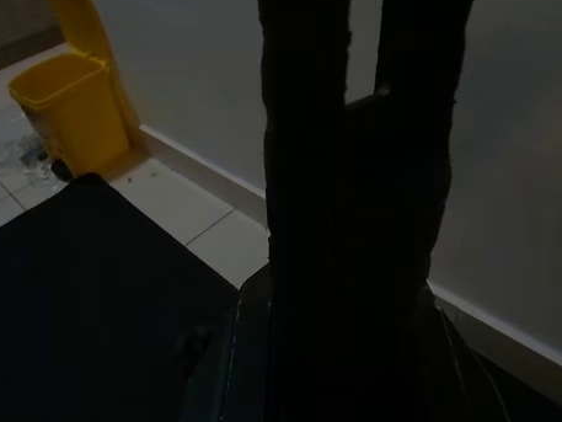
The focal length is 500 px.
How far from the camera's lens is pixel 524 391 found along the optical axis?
0.723 m

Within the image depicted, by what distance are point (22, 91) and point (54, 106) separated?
0.158 meters

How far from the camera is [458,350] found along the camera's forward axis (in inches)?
2.93

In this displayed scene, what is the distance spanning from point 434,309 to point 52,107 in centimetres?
118.2

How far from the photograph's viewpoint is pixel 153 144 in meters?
1.230

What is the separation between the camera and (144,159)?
49.97 inches

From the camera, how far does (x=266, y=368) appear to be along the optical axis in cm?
6.9

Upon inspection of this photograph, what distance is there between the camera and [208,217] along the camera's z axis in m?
1.087

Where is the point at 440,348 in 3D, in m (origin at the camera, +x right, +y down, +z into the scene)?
(0.023, 0.020, 0.073)

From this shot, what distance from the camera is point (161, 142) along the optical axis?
1.187 meters

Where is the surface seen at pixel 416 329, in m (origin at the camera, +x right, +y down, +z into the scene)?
(0.020, 0.017, 0.074)

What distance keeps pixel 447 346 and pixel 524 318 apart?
0.692m

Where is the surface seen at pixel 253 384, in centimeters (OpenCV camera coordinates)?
(-0.4, 2.3, 6.6)

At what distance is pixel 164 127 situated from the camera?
115.7 centimetres

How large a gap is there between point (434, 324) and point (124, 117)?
126.8 cm

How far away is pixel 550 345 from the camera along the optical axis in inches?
26.45
